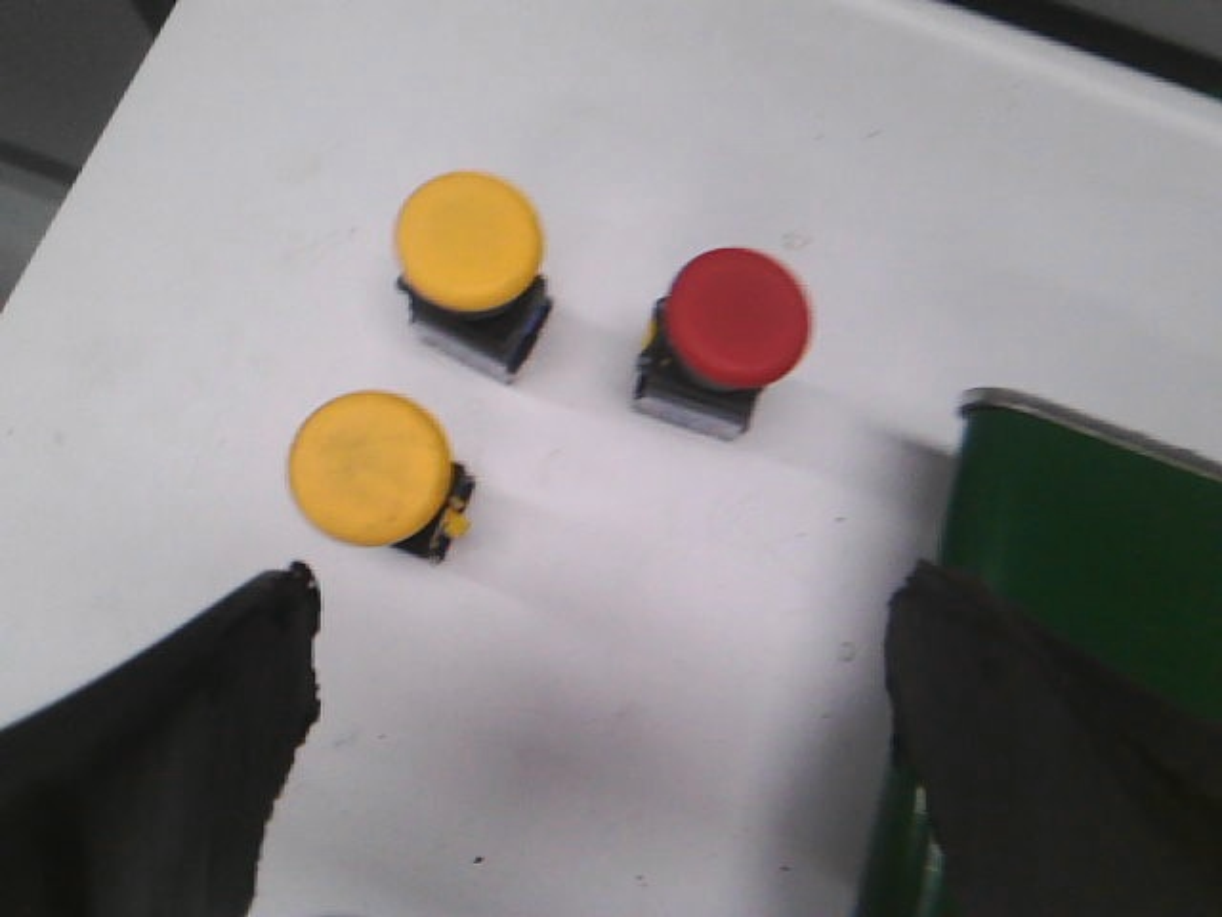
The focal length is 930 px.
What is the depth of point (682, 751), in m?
0.281
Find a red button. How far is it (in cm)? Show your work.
Position in the image: (736, 306)
Endpoints: (665, 318), (810, 318)
Size in pixels = 810 - 665 = 145 px
True size ~ 3.7 cm
Depth = focal length * true size / size in pixels = 930 * 3.7 / 145 = 23.7 cm
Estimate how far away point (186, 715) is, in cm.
8.1
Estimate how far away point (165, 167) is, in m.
0.311
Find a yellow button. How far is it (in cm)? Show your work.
Position in the image: (468, 234)
Endpoints: (396, 242), (541, 242)
Size in pixels = 541 - 396 = 145 px
True size ~ 3.6 cm
Depth = focal length * true size / size in pixels = 930 * 3.6 / 145 = 23.1 cm
